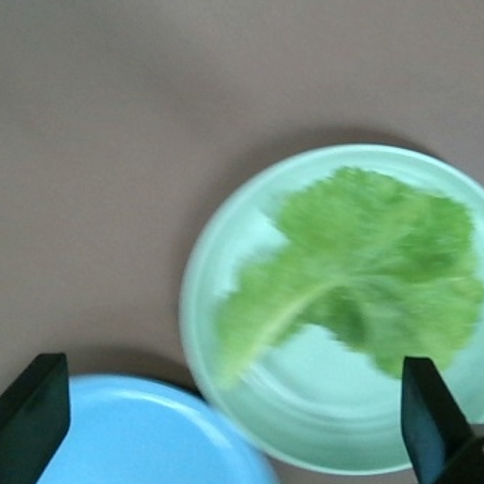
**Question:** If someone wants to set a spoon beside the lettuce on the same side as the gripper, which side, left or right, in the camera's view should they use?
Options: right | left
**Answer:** left

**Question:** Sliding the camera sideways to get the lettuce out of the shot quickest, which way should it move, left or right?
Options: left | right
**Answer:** left

